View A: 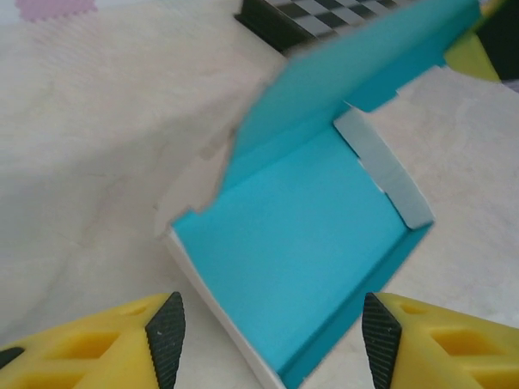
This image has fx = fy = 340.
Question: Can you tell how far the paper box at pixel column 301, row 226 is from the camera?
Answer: Roughly 26cm.

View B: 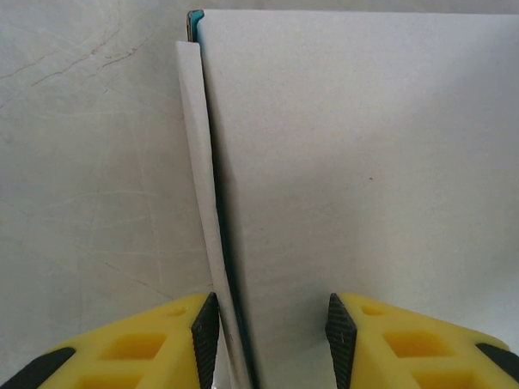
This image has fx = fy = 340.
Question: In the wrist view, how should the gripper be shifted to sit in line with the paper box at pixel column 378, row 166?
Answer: 3cm right and 3cm up should do it.

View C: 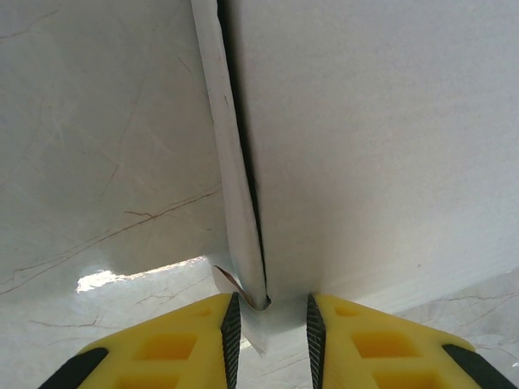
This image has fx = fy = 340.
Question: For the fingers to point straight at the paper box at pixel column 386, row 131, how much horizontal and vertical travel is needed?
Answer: Correction is 4cm right and 4cm up.

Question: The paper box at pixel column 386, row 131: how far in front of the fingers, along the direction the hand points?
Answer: Around 4cm to go.

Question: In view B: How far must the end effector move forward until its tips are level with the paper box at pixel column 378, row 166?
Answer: Looks like 3cm.

